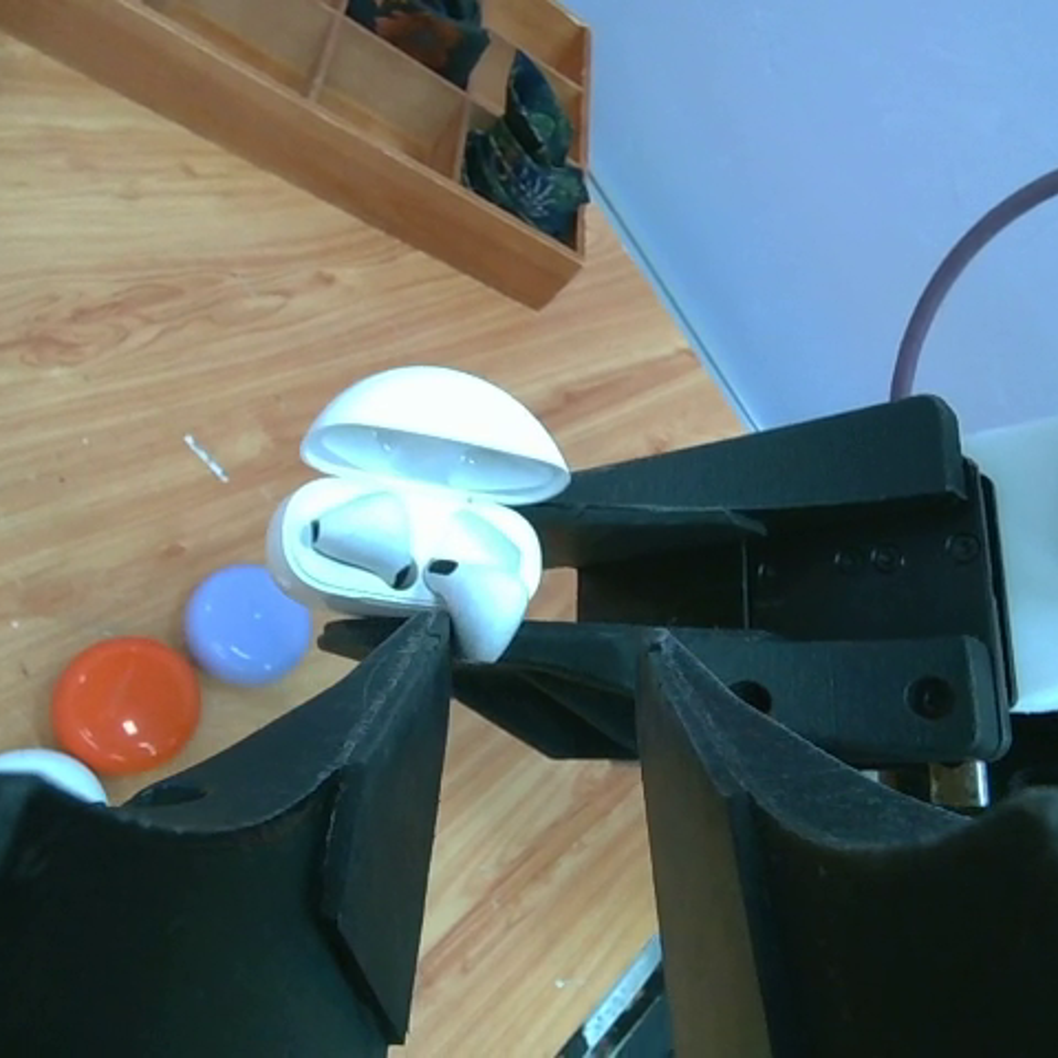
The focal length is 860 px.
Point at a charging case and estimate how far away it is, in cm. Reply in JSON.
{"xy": [428, 435], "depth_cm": 13.8}
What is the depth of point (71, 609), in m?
0.319
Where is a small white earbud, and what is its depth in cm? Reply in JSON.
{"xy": [364, 534], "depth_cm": 13.8}
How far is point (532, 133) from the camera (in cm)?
48.7
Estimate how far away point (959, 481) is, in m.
0.165
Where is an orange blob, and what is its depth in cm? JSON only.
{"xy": [124, 710], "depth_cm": 29.5}
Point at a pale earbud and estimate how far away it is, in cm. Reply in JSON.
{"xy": [481, 596], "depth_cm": 15.0}
